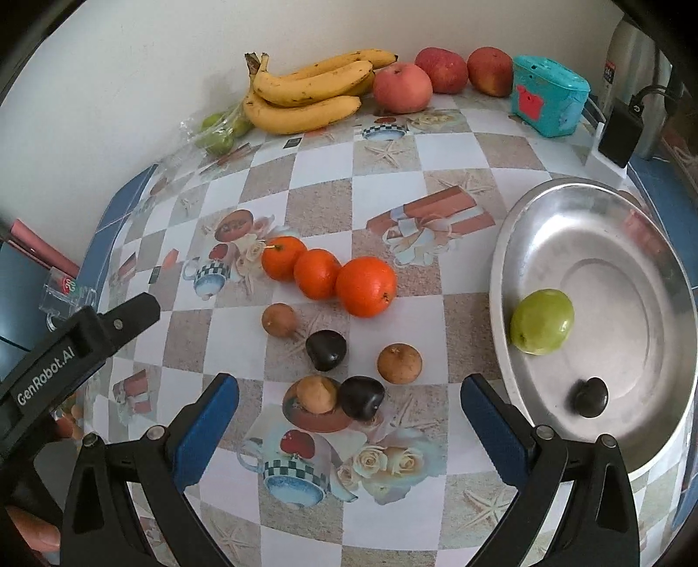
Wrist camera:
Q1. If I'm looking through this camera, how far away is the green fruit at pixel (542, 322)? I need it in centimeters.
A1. About 12.2 cm.

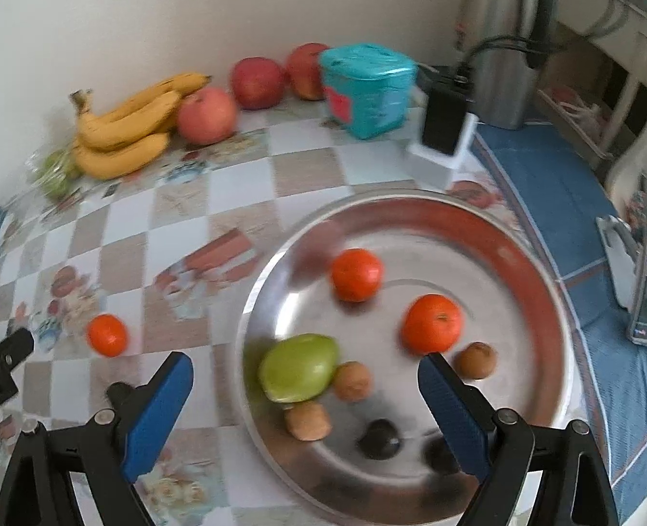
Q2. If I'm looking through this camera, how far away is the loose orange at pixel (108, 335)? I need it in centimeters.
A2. About 17.7 cm.

